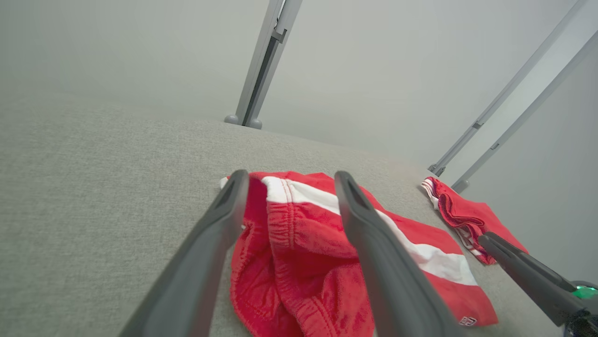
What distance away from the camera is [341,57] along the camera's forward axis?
681mm

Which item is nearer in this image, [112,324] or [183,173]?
[112,324]

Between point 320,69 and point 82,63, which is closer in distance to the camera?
point 82,63

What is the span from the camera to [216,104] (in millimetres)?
629

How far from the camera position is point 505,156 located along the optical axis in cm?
106.1

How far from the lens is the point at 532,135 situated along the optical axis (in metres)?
0.985

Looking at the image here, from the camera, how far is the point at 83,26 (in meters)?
0.433

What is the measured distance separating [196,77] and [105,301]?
1.786 ft

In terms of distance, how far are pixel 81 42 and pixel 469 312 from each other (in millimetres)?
764

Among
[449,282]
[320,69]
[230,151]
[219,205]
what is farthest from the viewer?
[320,69]

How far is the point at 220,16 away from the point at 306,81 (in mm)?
282

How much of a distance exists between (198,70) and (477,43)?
943 millimetres

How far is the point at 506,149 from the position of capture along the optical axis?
106.0 cm

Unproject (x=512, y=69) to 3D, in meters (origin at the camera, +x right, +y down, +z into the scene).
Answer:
(0.903, -0.389, 0.960)

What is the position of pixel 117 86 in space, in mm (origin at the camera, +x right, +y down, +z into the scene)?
(-425, -169, 520)

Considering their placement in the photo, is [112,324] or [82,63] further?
[82,63]

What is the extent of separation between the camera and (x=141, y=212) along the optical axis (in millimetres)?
186

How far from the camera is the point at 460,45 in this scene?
31.36 inches

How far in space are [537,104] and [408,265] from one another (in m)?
1.365

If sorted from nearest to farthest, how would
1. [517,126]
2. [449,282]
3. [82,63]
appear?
[449,282]
[82,63]
[517,126]

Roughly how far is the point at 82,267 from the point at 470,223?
0.459 meters

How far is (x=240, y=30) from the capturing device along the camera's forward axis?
21.30 inches

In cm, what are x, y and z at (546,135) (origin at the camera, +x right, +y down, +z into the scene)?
(104.0, -10.3, 94.4)
